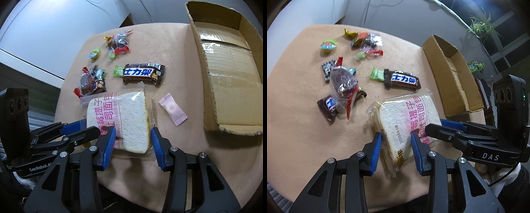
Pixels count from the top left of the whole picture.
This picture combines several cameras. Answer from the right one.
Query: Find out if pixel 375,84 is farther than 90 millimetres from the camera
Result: Yes.
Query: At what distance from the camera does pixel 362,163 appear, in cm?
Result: 6.9 centimetres.
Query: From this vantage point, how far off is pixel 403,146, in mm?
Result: 115 millimetres.
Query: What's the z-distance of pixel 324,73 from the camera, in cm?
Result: 14.2 centimetres.
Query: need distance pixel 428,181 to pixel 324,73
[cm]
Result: 29.5 centimetres.
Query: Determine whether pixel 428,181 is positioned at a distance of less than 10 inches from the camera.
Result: Yes.
